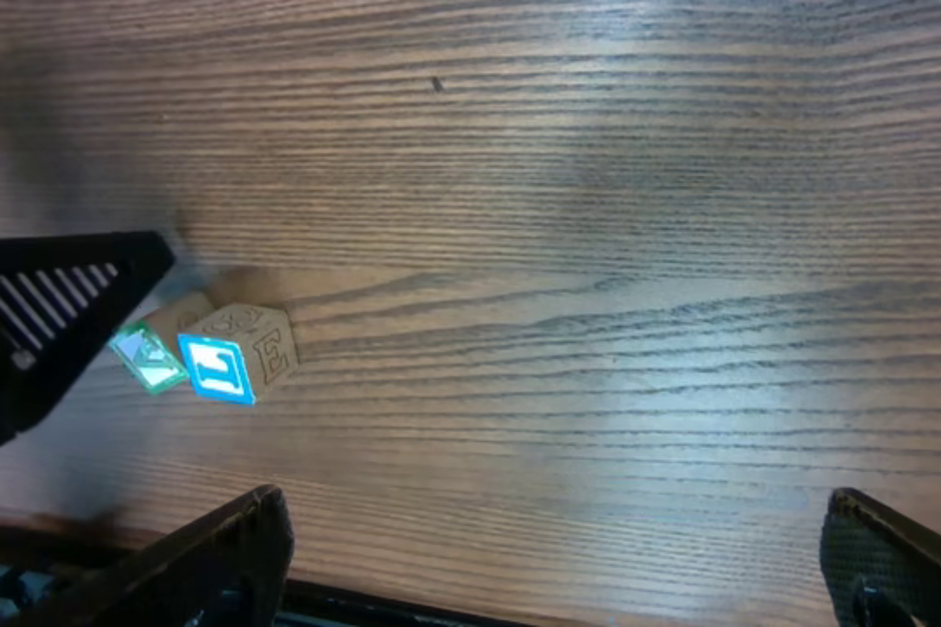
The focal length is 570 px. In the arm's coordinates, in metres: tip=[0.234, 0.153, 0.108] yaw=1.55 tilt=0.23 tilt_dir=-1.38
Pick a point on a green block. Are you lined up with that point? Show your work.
Green block: at (136, 345)
Going straight down, the gripper lands at: (629, 261)
Error right in the image ≈ -0.200 m
Error up in the image ≈ -0.047 m
Image right, in the arm's axes = (cos(yaw), sin(yaw)) = (cos(1.55), sin(1.55)) = (0.021, 1.000)
Image up, in the arm's axes = (-sin(yaw), cos(yaw)) = (-1.000, 0.021)
Move = error right * image right + error up * image up = -0.200 * (0.021, 1.000) + (-0.047) * (-1.000, 0.021) = (0.043, -0.201) m
Goal = tip + move = (0.234, 0.153) + (0.043, -0.201) = (0.277, -0.048) m
Length of the move = sqrt(0.043^2 + (-0.201)^2) = 0.206 m
Lined up (within 0.02 m)? 0.206 >= 0.02, so no
